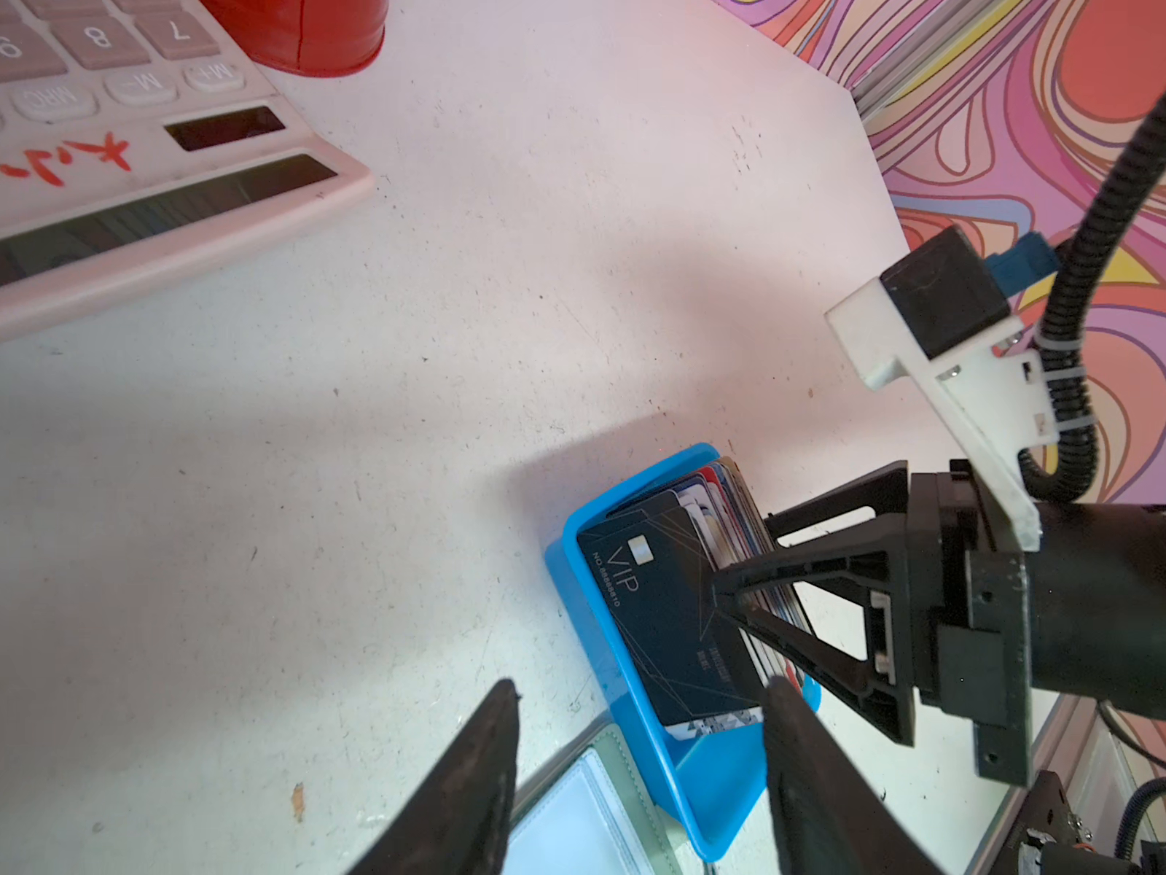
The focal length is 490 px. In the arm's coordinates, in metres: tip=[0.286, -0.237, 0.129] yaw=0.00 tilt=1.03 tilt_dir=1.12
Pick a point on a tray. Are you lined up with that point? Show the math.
Tray: at (718, 780)
Where the gripper would land if lowered straight down: (450, 689)
Gap right in the image ≈ 0.113 m
Gap up in the image ≈ -0.036 m
Image right, in the arm's axes = (cos(yaw), sin(yaw)) = (cos(0.00), sin(0.00)) = (1.000, 0.000)
Image up, in the arm's axes = (-sin(yaw), cos(yaw)) = (0.000, 1.000)
Move = gap right · image right + gap up · image up = 0.113 · (1.000, 0.000) + (-0.036) · (0.000, 1.000) = (0.113, -0.036) m
New position = tip + move = (0.286, -0.237) + (0.113, -0.036) = (0.399, -0.273) m
Length of the move = √(0.113² + (-0.036)²) = 0.119 m
Lined up (within 0.02 m)? 0.119 ≥ 0.02, so no
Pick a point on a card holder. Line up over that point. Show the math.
Card holder: at (597, 803)
Where the gripper would land if lowered straight down: (450, 689)
Gap right in the image ≈ 0.062 m
Gap up in the image ≈ -0.039 m
Image right, in the arm's axes = (cos(yaw), sin(yaw)) = (cos(0.00), sin(0.00)) = (1.000, 0.000)
Image up, in the arm's axes = (-sin(yaw), cos(yaw)) = (0.000, 1.000)
Move = gap right · image right + gap up · image up = 0.062 · (1.000, 0.000) + (-0.039) · (0.000, 1.000) = (0.062, -0.039) m
New position = tip + move = (0.286, -0.237) + (0.062, -0.039) = (0.348, -0.276) m
Length of the move = √(0.062² + (-0.039)²) = 0.073 m
Already lined up (within 0.02 m)? 0.073 ≥ 0.02, so no
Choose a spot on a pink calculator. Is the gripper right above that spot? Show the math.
Pink calculator: at (92, 150)
Where the gripper would land if lowered straight down: (450, 689)
Gap right in the image ≈ -0.131 m
Gap up in the image ≈ 0.136 m
Image right, in the arm's axes = (cos(yaw), sin(yaw)) = (cos(0.00), sin(0.00)) = (1.000, 0.000)
Image up, in the arm's axes = (-sin(yaw), cos(yaw)) = (0.000, 1.000)
Move = gap right · image right + gap up · image up = -0.131 · (1.000, 0.000) + 0.136 · (0.000, 1.000) = (-0.131, 0.136) m
New position = tip + move = (0.286, -0.237) + (-0.131, 0.136) = (0.155, -0.101) m
Length of the move = √((-0.131)² + 0.136²) = 0.189 m
Lined up (within 0.02 m)? 0.189 ≥ 0.02, so no
